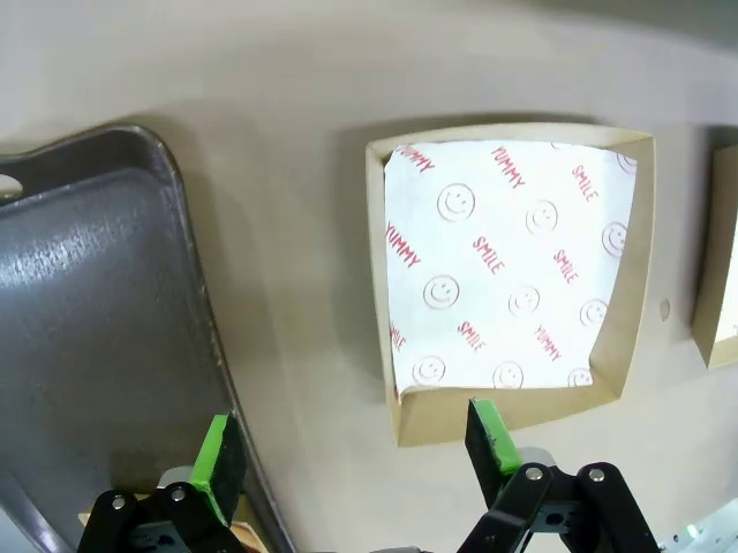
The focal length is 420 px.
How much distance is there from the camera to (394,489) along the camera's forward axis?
0.252 m

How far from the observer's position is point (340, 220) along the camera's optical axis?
18.7 centimetres

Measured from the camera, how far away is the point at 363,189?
18.2 centimetres

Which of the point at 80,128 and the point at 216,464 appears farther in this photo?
the point at 80,128

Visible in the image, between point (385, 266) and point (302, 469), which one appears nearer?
point (385, 266)

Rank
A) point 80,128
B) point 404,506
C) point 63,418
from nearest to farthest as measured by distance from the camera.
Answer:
point 80,128, point 63,418, point 404,506

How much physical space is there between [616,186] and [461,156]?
8.2cm

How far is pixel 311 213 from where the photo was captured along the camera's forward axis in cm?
18.5

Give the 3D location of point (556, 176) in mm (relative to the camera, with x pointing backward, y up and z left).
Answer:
(-181, 52, -93)

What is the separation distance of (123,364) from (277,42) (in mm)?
182

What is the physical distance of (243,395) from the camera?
217mm

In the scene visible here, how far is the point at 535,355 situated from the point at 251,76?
20.1 cm

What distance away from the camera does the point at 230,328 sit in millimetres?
202

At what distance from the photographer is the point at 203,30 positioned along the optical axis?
0.494 ft

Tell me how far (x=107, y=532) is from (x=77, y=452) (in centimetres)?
21.4

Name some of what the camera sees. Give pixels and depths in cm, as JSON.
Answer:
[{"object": "empty box", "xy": [507, 278], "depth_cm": 19.9}]

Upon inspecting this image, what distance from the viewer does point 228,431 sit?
11.8cm

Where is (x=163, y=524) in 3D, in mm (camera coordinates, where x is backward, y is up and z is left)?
(-81, -58, 48)
